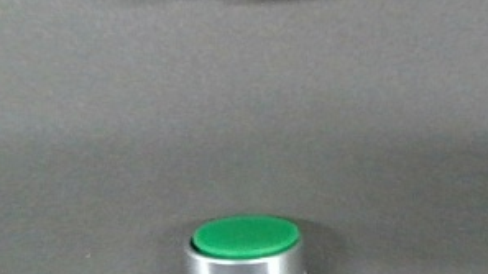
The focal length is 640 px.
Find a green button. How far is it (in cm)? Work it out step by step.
Position in the image: (242, 237)
Opposite edges: (193, 237), (299, 237)
Size in the image = 299 − 193 = 106 px
Actual size ≈ 2.5 cm
Distance = focal length × actual size / size in the image = 640 × 2.5 / 106 = 15.1 cm
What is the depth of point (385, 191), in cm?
15.7
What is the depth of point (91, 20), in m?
0.151
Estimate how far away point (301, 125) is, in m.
0.154
